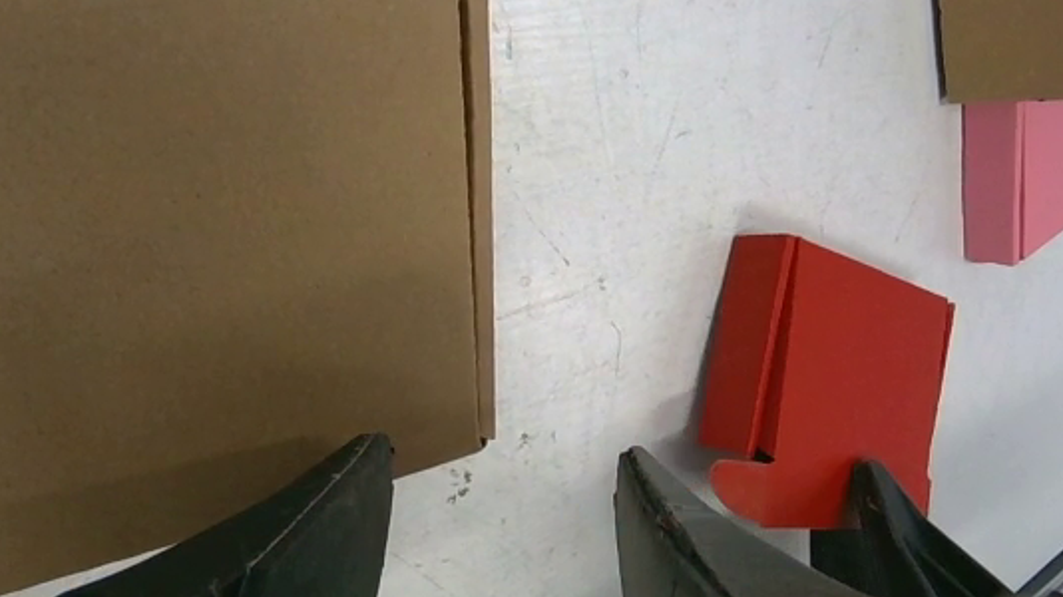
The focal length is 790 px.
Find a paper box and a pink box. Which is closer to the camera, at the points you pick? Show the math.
Paper box: pixel (831, 349), depth ~ 29.4 cm
Pink box: pixel (1042, 162), depth ~ 36.3 cm
Comparison: 29.4 < 36.3
Closer: paper box
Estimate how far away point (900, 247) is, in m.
0.360
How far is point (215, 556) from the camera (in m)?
0.088
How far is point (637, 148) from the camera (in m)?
0.258
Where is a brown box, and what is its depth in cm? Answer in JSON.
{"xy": [194, 112], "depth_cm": 12.5}
